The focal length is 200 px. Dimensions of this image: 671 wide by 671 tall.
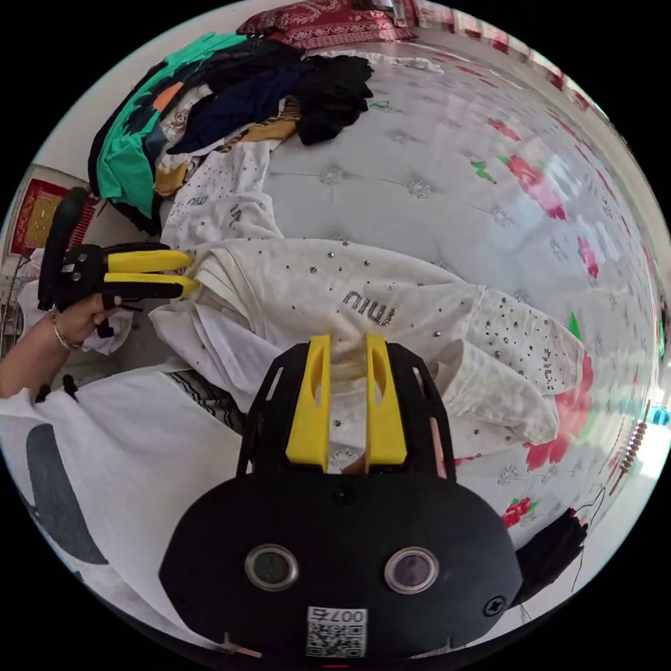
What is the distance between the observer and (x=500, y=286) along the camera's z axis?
0.680 feet

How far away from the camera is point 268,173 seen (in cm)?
26.7

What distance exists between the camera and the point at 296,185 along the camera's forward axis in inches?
10.22

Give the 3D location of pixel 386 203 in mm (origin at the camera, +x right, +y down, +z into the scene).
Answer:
(70, -194, 228)

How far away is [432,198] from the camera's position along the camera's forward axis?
8.61 inches

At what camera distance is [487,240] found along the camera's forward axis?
20.7cm

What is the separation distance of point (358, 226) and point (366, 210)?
29 millimetres

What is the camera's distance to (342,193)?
0.790 ft

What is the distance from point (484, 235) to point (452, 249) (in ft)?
0.216

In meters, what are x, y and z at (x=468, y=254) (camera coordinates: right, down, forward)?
(0.178, -0.119, 0.213)

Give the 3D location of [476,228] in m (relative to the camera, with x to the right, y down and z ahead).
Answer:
(0.200, -0.162, 0.209)

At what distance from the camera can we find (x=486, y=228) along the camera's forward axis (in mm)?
207

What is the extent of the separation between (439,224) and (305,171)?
0.237 m

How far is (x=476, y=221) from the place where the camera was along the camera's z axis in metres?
0.209

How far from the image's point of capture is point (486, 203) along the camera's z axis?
205mm
